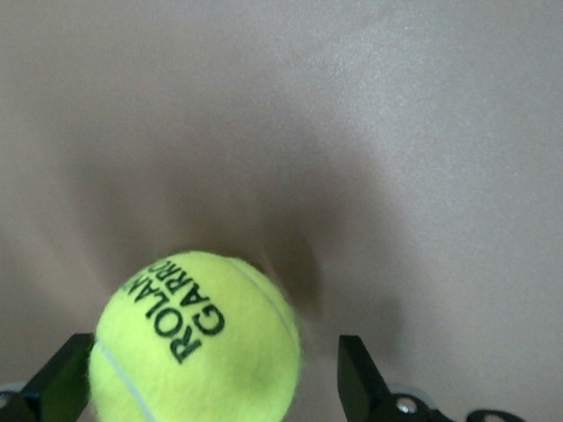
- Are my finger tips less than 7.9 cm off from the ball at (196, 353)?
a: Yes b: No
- a
